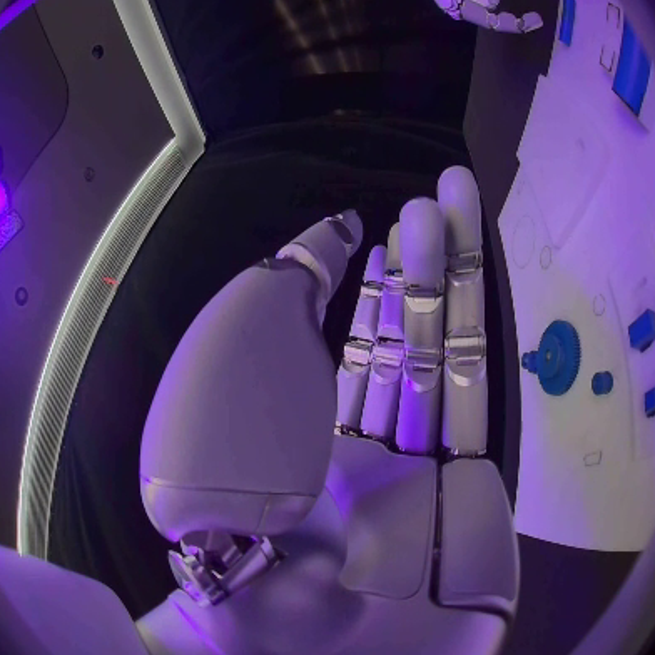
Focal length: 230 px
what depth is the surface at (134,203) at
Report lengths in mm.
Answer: 928
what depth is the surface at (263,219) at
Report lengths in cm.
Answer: 78.7
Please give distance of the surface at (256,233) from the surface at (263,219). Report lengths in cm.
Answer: 5.3
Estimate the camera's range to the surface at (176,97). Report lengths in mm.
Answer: 930
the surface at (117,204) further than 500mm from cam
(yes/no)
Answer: yes
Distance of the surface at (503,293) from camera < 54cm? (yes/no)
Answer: yes
